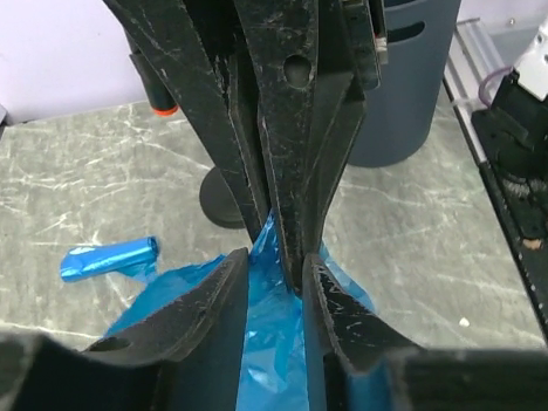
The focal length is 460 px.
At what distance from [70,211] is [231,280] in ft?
1.969

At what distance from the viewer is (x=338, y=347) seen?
0.076m

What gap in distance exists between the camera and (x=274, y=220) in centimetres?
14.6

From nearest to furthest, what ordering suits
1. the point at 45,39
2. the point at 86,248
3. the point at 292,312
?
the point at 292,312, the point at 86,248, the point at 45,39

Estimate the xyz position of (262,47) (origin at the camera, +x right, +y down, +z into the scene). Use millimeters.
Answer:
(-3, -39, 113)

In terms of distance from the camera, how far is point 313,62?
0.374 feet

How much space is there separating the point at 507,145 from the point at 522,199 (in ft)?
0.217

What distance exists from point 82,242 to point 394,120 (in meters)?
0.431

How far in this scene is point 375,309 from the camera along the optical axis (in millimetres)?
498

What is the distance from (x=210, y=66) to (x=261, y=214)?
0.049 meters

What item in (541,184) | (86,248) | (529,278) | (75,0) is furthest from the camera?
(75,0)

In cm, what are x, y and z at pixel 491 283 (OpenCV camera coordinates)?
(23.8, 8.6, 49.1)

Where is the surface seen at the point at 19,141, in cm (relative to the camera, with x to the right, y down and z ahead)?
(-41.1, -10.4, 75.4)

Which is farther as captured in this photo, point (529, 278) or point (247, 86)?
point (529, 278)

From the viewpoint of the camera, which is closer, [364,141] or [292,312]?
[292,312]

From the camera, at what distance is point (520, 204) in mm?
525

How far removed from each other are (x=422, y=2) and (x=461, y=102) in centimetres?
28.2

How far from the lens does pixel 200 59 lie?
0.391 ft

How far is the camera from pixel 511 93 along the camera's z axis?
17.98 inches

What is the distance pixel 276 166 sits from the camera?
133mm

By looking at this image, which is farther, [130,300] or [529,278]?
[130,300]

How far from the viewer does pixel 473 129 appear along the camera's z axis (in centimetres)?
60.5

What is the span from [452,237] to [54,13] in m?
0.623
